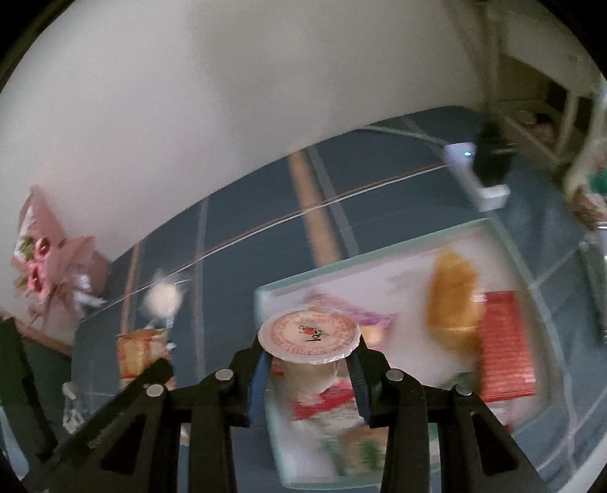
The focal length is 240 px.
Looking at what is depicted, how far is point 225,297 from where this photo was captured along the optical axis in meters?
0.308

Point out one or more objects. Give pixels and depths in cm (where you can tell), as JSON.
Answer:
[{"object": "red packet", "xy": [506, 343]}, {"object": "golden pastry", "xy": [451, 300], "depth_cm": 17.7}, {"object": "jelly cup", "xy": [310, 336], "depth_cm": 10.0}]

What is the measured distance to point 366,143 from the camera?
37.9 centimetres

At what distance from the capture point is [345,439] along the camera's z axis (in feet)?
0.503

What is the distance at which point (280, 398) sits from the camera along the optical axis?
0.207 m

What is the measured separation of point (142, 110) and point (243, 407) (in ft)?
1.464

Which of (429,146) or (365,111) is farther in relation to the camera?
(365,111)

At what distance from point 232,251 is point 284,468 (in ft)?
0.976

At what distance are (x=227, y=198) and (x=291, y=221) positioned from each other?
16.2cm

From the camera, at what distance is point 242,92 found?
0.320 metres

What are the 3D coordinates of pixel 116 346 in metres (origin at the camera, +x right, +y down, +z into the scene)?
(-0.391, 0.195, 0.342)

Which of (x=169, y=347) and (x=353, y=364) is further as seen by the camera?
(x=169, y=347)

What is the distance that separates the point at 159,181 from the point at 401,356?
50.0 centimetres

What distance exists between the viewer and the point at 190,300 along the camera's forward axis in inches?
12.88

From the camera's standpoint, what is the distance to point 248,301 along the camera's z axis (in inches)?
11.52

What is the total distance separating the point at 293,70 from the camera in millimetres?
308

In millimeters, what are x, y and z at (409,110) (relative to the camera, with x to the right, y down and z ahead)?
(213, -283, 388)

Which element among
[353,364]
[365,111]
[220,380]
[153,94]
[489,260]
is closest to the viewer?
[220,380]
